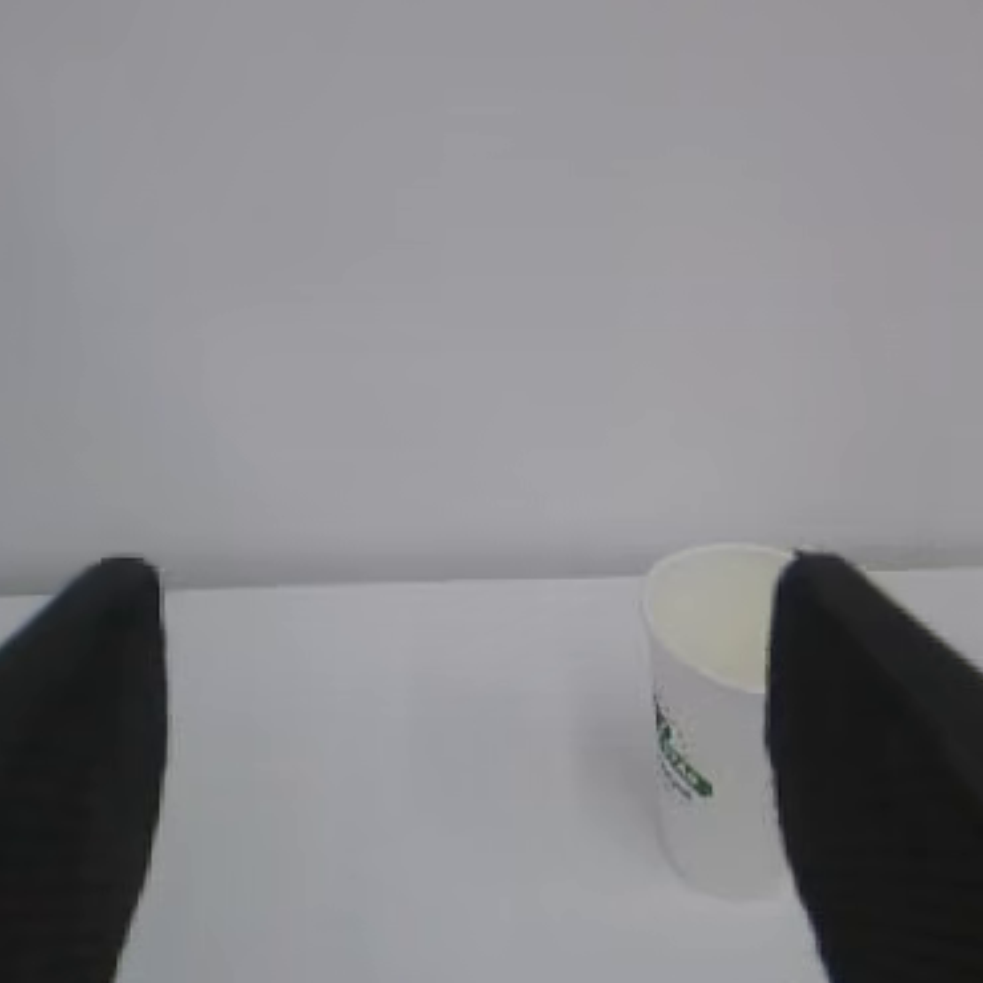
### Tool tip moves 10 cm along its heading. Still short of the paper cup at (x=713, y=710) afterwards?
yes

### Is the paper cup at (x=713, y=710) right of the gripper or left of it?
right

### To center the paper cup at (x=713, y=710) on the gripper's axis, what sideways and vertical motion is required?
right: 9.2 cm; down: 22.7 cm

